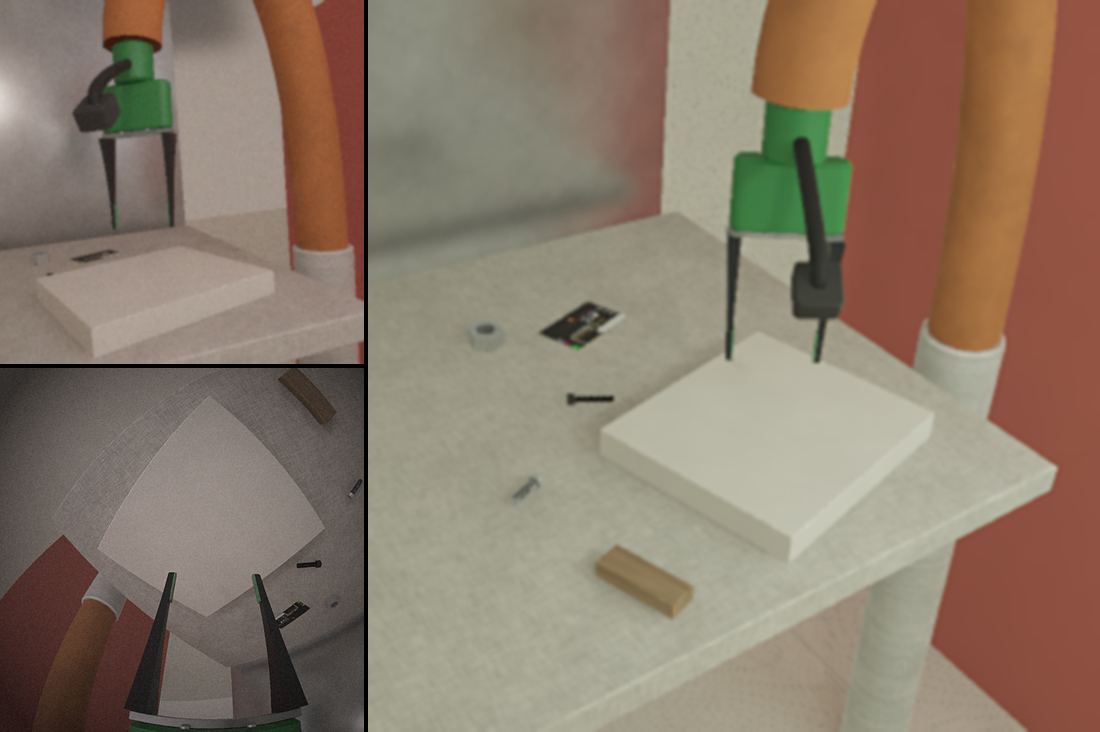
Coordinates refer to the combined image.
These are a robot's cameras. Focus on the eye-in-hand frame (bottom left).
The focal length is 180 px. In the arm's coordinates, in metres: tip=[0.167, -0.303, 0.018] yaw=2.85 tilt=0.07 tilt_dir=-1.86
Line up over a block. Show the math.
Block: at (308, 395)
Going straight down, the gripper lands at: (213, 542)
Offset right in the image ≈ 0.102 m
Offset up in the image ≈ 0.187 m
Image right, in the arm's axes = (cos(yaw), sin(yaw)) = (cos(2.85), sin(2.85)) = (-0.958, 0.287)
Image up, in the arm's axes = (-sin(yaw), cos(yaw)) = (-0.287, -0.958)
Move = offset right × image right + offset up × image up = 0.102 × (-0.958, 0.287) + 0.187 × (-0.287, -0.958) = (-0.151, -0.150) m
New position = tip + move = (0.167, -0.303) + (-0.151, -0.150) = (0.016, -0.453) m
Distance to move = √((-0.151)² + (-0.150)²) = 0.213 m
Lined up before the move (within 0.02 m)? 0.213 ≥ 0.02, so no
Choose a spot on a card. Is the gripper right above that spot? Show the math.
Card: at (291, 614)
Going straight down, the gripper lands at: (213, 542)
Offset right in the image ≈ 0.181 m
Offset up in the image ≈ -0.188 m
Image right, in the arm's axes = (cos(yaw), sin(yaw)) = (cos(2.85), sin(2.85)) = (-0.958, 0.287)
Image up, in the arm's axes = (-sin(yaw), cos(yaw)) = (-0.287, -0.958)
Move = offset right × image right + offset up × image up = 0.181 × (-0.958, 0.287) + (-0.188) × (-0.287, -0.958) = (-0.119, 0.232) m
New position = tip + move = (0.167, -0.303) + (-0.119, 0.232) = (0.048, -0.071) m
Distance to move = √((-0.119)² + 0.232²) = 0.261 m
Lined up (within 0.02 m)? 0.261 ≥ 0.02, so no
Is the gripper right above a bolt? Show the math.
Bolt: at (314, 563)
Going straight down, the gripper lands at: (213, 542)
Offset right in the image ≈ 0.172 m
Offset up in the image ≈ -0.047 m
Image right, in the arm's axes = (cos(yaw), sin(yaw)) = (cos(2.85), sin(2.85)) = (-0.958, 0.287)
Image up, in the arm's axes = (-sin(yaw), cos(yaw)) = (-0.287, -0.958)
Move = offset right × image right + offset up × image up = 0.172 × (-0.958, 0.287) + (-0.047) × (-0.287, -0.958) = (-0.151, 0.094) m
New position = tip + move = (0.167, -0.303) + (-0.151, 0.094) = (0.016, -0.209) m
Distance to move = √((-0.151)² + 0.094²) = 0.178 m
Lined up (within 0.02 m)? 0.178 ≥ 0.02, so no
